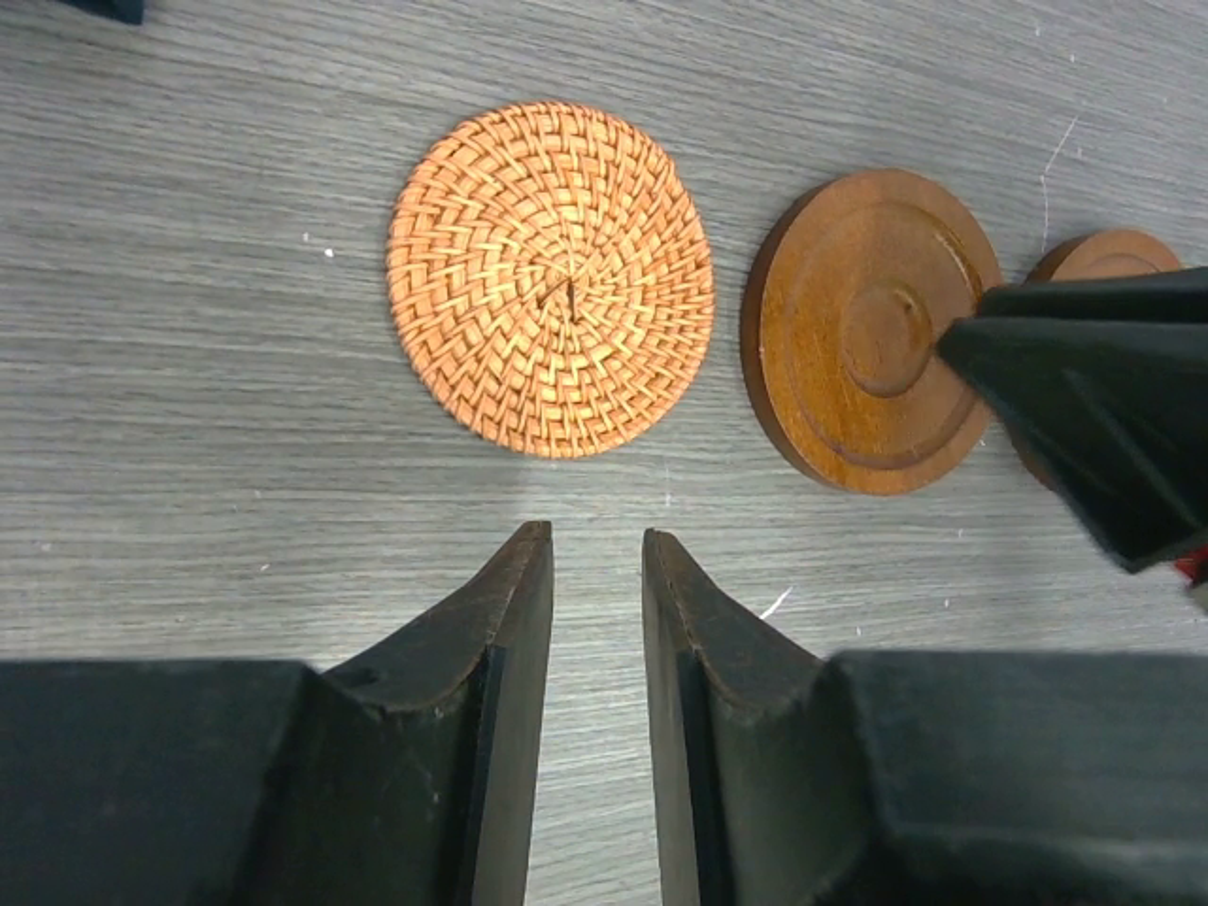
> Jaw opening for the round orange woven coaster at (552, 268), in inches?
3.8 in, roughly.
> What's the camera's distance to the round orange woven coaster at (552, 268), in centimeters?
That's 20.7 cm.
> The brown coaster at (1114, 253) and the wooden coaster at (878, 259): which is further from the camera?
My answer is the brown coaster.
